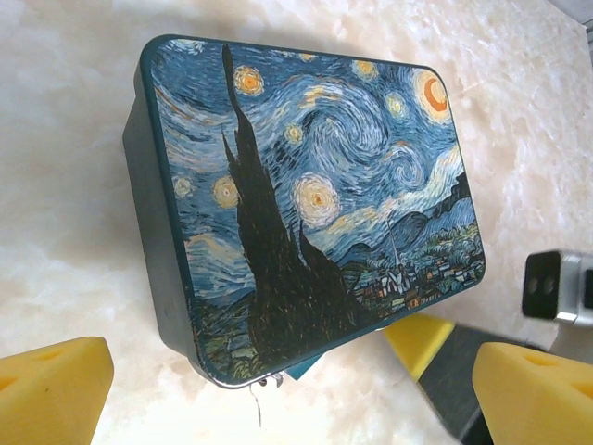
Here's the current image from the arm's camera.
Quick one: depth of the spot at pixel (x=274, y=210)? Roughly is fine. 142 millimeters
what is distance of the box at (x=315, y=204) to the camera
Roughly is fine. 152 millimeters
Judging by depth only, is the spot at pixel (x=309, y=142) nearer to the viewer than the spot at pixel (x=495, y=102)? Yep
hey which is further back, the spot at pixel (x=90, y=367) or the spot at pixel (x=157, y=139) The spot at pixel (x=157, y=139)
